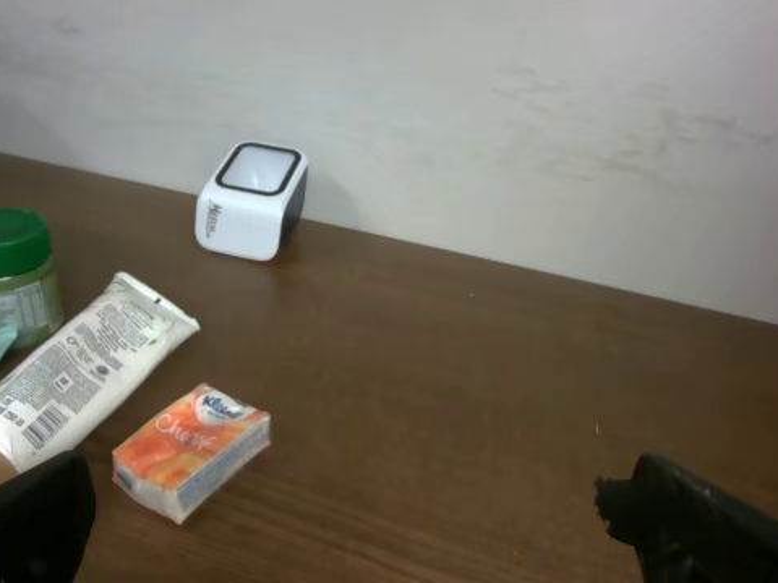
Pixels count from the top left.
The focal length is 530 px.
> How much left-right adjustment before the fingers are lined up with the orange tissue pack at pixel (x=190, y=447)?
left by 3.5 inches
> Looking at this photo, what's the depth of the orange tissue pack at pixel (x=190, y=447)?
11.1 inches
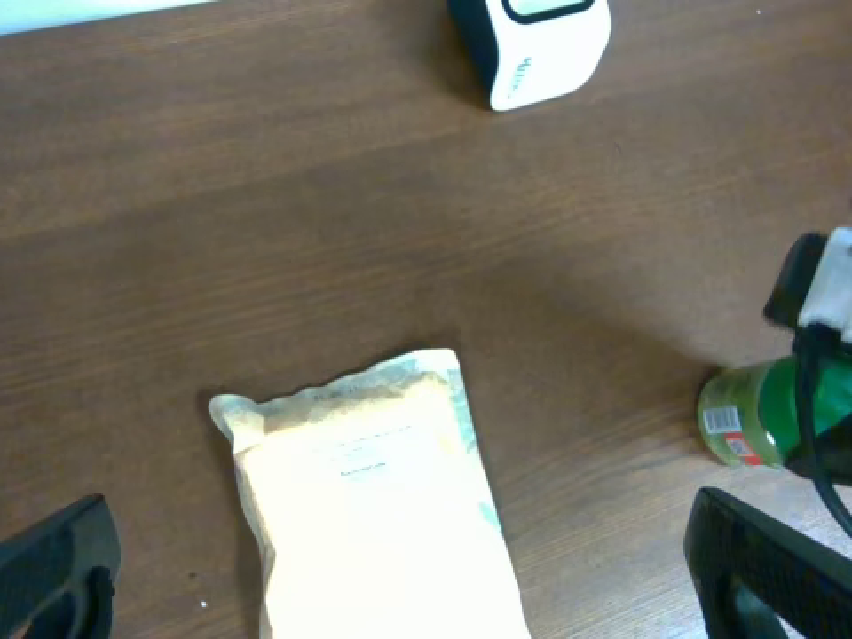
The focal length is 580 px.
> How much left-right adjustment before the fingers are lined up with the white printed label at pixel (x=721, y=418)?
right by 7.8 inches
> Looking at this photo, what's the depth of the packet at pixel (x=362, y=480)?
12.8 inches
